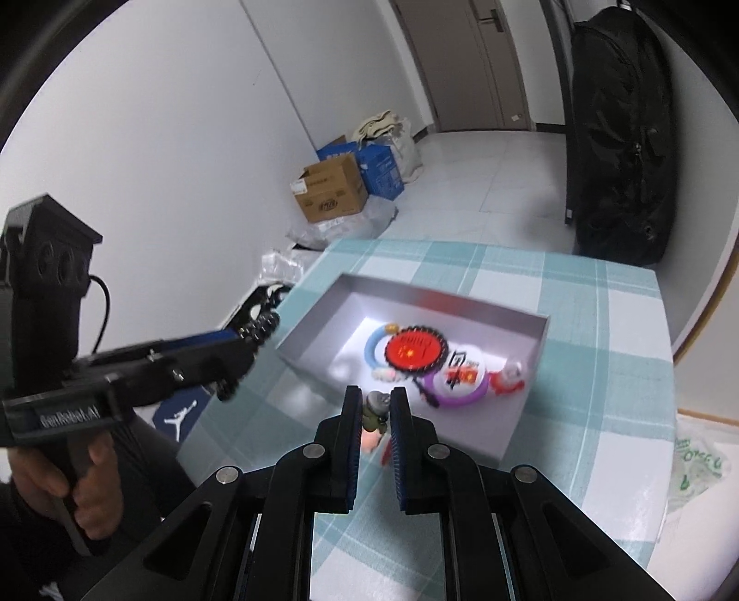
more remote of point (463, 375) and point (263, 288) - Point (263, 288)
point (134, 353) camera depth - 12.6 cm
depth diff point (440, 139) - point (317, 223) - 73.1 cm
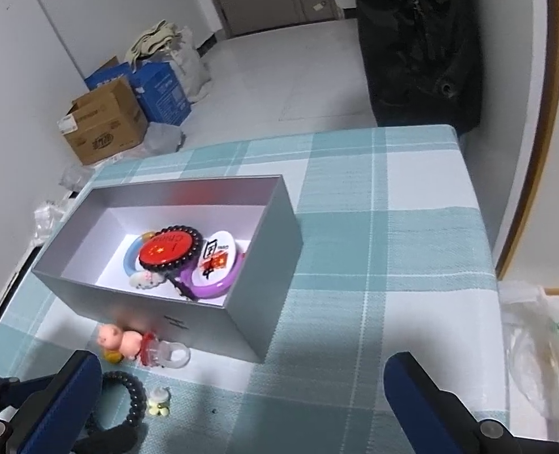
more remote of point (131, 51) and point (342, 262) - Point (131, 51)
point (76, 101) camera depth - 111.4 cm
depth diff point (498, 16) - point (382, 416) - 11.9 cm
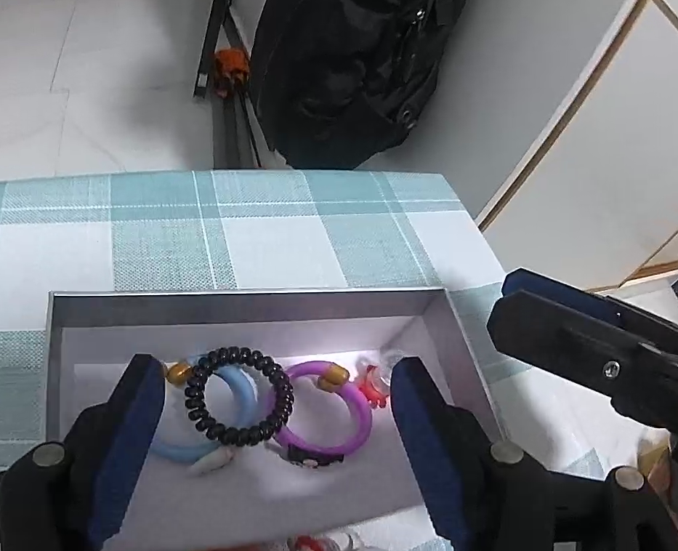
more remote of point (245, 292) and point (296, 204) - Point (296, 204)
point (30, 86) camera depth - 85.3 cm
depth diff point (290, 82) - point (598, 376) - 37.1 cm
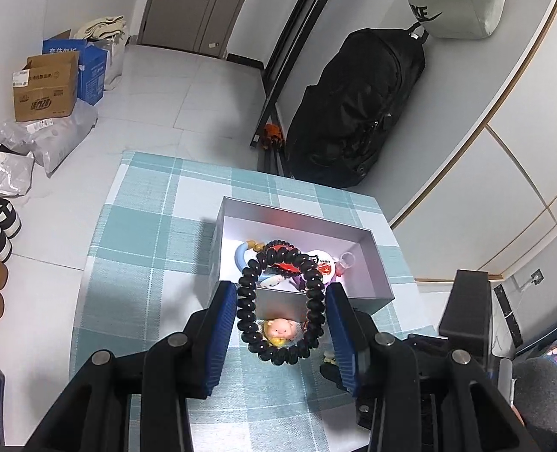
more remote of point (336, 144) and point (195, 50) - Point (195, 50)
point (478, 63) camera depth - 31.8 cm
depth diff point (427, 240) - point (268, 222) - 36.9 cm
